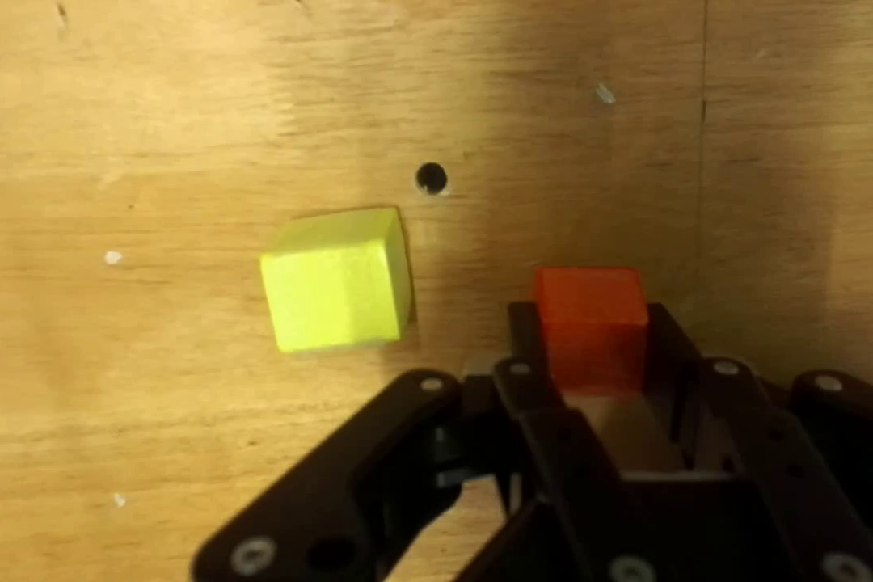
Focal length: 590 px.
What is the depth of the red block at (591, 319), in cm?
16.7
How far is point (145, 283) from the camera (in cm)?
18.6
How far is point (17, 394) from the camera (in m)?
0.198
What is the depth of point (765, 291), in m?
0.185
